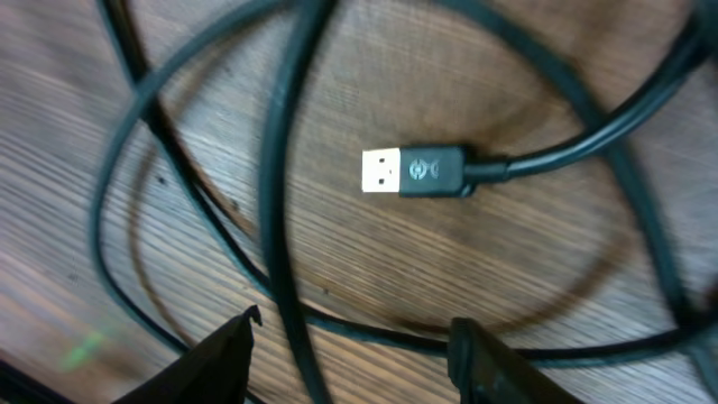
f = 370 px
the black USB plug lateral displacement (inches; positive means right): 0.7
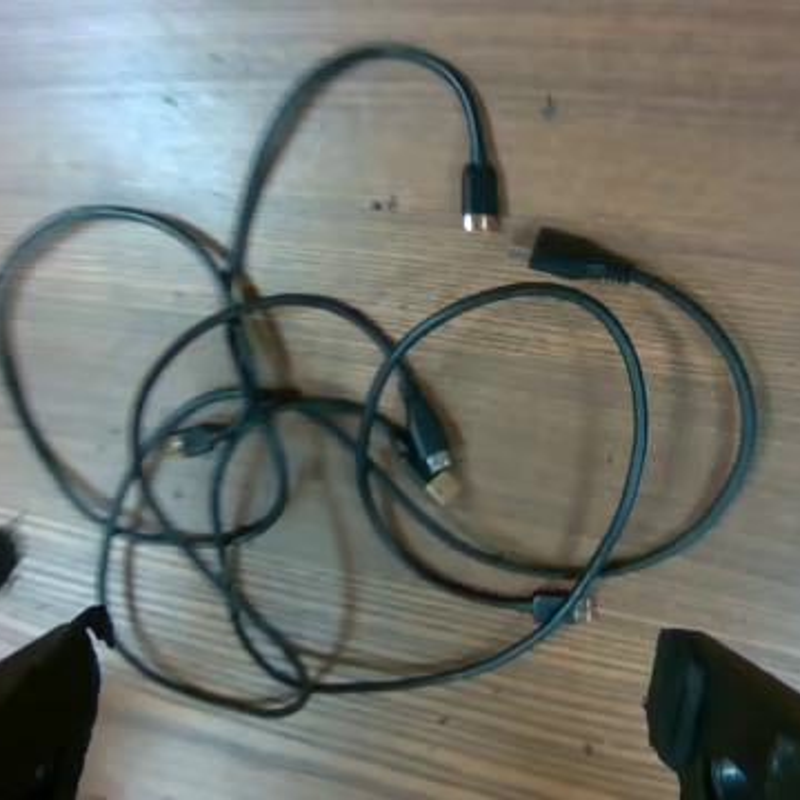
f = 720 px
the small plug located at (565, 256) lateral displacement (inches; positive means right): 2.9
